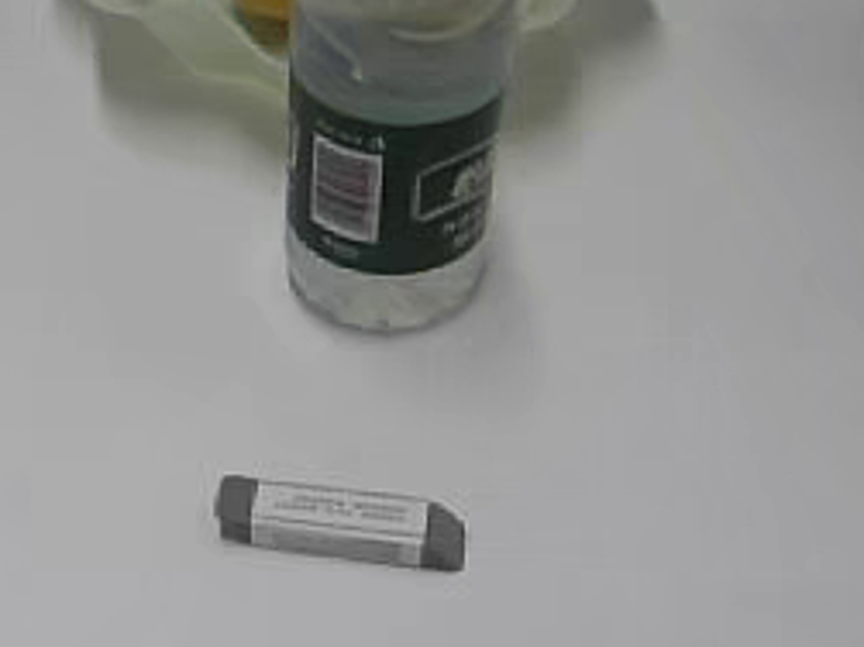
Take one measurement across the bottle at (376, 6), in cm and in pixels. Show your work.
True span: about 5.5 cm
Edges: (296, 0), (515, 17)
Apparent span = sqrt((515 - 296)^2 + (17 - 0)^2) = 220 px
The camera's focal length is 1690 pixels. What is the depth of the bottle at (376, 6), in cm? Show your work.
Distance from the camera = focal length * true span / apparent span = 1690 * 5.5 / 220 = 42.2 cm
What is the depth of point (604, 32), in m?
0.59
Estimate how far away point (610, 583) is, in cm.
43.1
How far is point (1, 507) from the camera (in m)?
0.45
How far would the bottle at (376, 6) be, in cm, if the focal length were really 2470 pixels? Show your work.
Distance from the camera = focal length * true span / apparent span = 2470 * 5.5 / 220 = 61.8 cm
